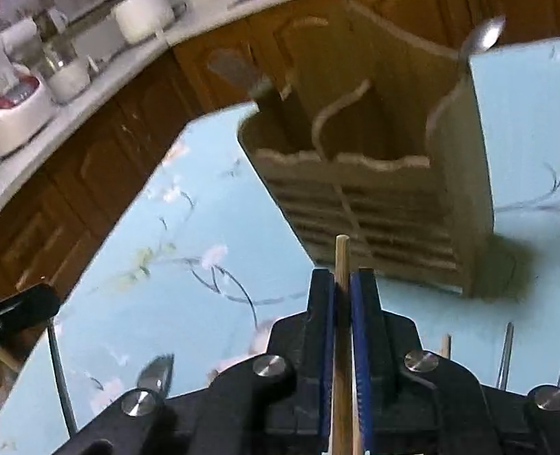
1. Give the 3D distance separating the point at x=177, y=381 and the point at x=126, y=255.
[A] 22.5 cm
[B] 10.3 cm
A
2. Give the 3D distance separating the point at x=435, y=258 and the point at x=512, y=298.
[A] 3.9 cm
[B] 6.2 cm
B
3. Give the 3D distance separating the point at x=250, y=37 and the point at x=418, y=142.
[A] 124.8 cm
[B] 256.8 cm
A
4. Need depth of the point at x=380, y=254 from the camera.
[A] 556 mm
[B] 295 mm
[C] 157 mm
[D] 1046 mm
B
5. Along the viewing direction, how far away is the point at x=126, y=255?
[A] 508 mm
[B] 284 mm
A
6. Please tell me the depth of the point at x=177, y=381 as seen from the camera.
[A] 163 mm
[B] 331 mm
B
